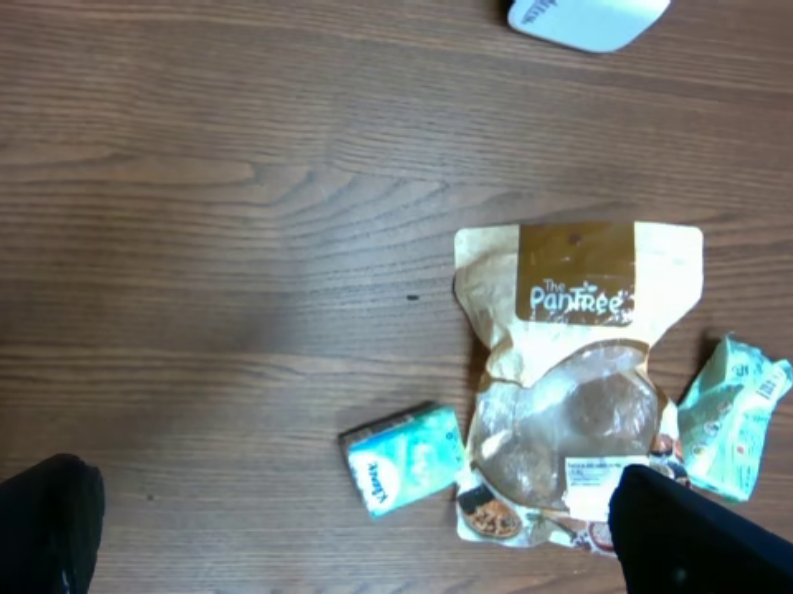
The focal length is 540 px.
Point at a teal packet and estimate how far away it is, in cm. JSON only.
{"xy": [742, 381], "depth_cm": 39.6}
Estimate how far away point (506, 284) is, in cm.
34.7
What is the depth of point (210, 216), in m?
0.345
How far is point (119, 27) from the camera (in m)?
0.329
